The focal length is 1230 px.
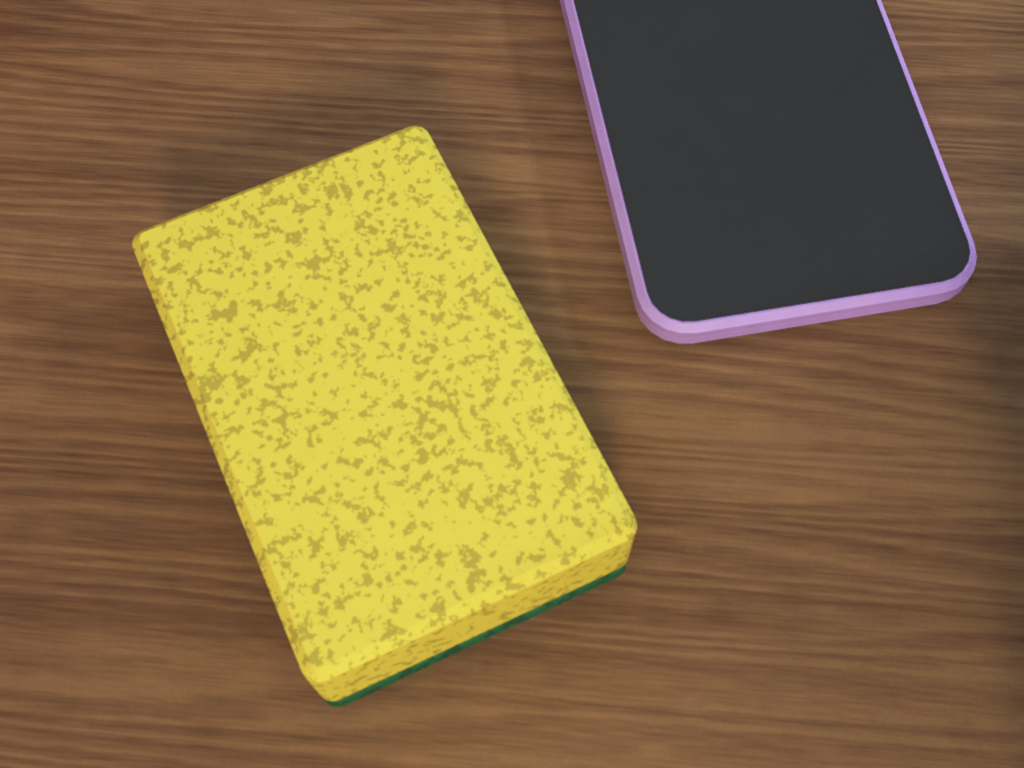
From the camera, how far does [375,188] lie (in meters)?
0.251

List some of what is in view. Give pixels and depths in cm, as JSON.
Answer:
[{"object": "sponge", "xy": [382, 414], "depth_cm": 23.0}]

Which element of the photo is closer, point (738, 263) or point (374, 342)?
point (374, 342)

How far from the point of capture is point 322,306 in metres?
0.240

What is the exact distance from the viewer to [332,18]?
1.001 feet

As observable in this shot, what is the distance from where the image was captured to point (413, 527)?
221 mm

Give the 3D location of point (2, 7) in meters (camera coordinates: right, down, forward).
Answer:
(-0.128, -0.094, 0.307)

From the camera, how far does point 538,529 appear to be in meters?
0.221

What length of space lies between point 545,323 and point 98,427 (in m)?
0.098

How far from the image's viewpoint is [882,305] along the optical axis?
0.872ft

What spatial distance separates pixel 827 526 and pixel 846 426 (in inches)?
0.90

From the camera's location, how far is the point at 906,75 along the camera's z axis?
0.287 meters

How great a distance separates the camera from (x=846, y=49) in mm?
290

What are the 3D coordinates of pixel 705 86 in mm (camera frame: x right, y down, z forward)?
(45, -69, 286)

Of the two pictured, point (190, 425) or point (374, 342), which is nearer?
point (374, 342)

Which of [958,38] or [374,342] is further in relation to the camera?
[958,38]

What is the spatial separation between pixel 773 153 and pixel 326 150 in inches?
4.08
